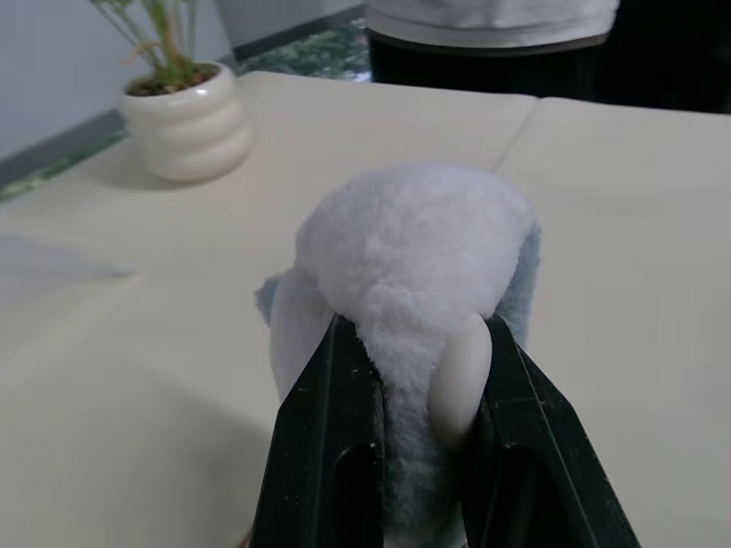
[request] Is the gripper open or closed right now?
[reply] It is closed around something soft and fluffy.
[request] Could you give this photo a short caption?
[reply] Robot gripper holding a plush toy
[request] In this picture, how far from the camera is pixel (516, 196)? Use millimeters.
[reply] 83 millimeters
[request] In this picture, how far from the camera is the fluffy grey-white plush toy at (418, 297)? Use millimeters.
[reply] 65 millimeters
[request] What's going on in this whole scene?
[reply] A black gripper is holding a fluffy white and blue-grey plush toy above a pale tabletop. A leafy plant in a white ridged pot sits towards the back left. Part of a person in a light top and dark bottoms is visible behind the table.
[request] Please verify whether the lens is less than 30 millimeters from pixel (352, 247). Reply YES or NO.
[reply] NO
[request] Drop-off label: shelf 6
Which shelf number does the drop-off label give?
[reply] Shelf 6
